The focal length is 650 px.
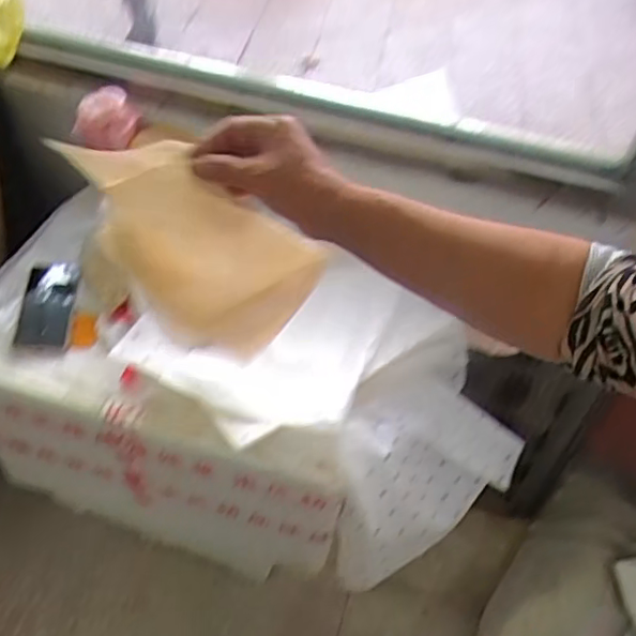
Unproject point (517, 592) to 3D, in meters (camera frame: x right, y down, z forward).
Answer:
(0.378, 0.520, 1.231)

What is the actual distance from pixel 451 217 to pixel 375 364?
1.355 ft

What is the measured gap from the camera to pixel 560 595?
121.6 centimetres

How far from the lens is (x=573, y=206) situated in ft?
3.164

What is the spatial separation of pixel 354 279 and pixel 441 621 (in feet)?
2.631

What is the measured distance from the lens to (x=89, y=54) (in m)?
1.065

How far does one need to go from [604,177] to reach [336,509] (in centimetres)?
62.6

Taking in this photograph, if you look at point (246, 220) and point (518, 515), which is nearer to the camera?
point (246, 220)

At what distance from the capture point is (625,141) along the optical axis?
2439 millimetres

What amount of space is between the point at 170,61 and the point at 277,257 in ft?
1.834

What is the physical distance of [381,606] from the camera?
1.229 meters

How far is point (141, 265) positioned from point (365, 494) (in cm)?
39.6

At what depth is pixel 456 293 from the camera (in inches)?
19.23

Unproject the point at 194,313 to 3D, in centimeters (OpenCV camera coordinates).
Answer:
(-13.2, -0.5, 69.5)

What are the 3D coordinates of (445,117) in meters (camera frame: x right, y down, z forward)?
(0.470, -0.737, 2.388)

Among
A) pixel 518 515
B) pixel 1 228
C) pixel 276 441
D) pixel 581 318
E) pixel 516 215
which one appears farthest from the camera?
pixel 518 515

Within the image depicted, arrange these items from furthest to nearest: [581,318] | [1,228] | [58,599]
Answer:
[58,599]
[1,228]
[581,318]

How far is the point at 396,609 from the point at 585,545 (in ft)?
1.319

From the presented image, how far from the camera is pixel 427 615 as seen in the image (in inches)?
50.23

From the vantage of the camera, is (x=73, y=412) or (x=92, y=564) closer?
(x=73, y=412)

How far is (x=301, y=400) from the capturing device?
0.954 m

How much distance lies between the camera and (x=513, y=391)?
1183 millimetres

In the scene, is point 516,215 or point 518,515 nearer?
point 516,215
